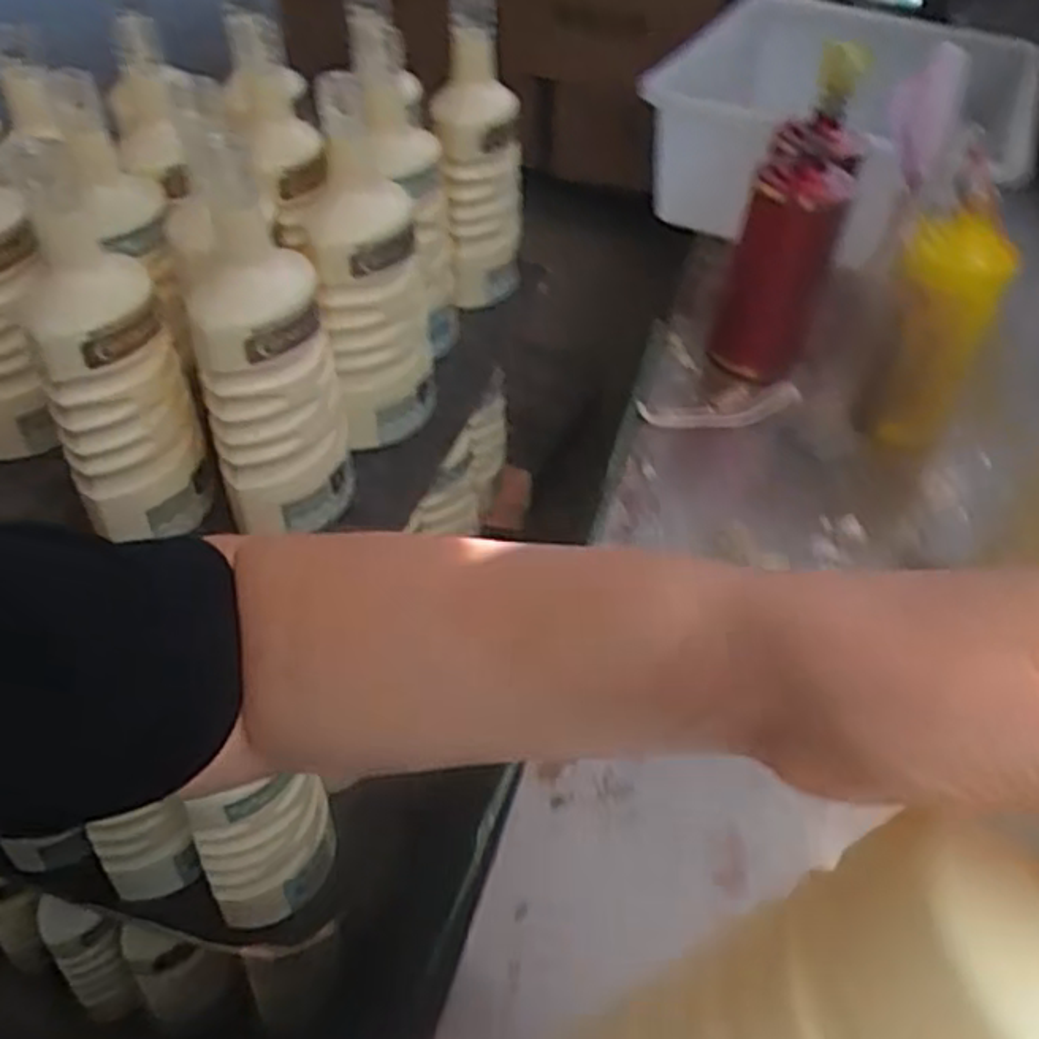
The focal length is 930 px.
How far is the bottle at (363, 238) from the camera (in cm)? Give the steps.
Endpoints: (332, 71), (392, 445)
Physical size: about 25.6 cm
Size in pixels = sqrt((392 - 332)^2 + (445 - 71)^2) = 379 px
Distance from the camera = focal length * physical size / size in pixels = 930 * 25.6 / 379 = 62.8 cm
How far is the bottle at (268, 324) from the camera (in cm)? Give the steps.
Endpoints: (208, 124), (296, 532)
Physical size: about 25.0 cm
Size in pixels = sqrt((296 - 208)^2 + (532 - 124)^2) = 417 px
Distance from the camera = focal length * physical size / size in pixels = 930 * 25.0 / 417 = 55.8 cm
